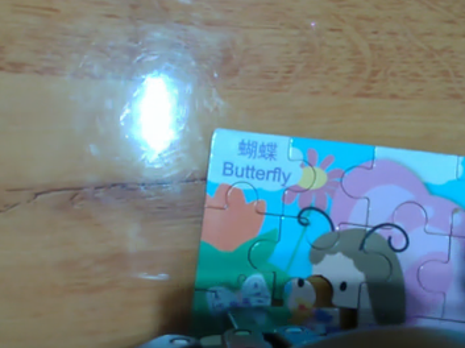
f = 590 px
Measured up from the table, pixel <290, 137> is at 0 centimeters.
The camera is 23 centimeters above the table.
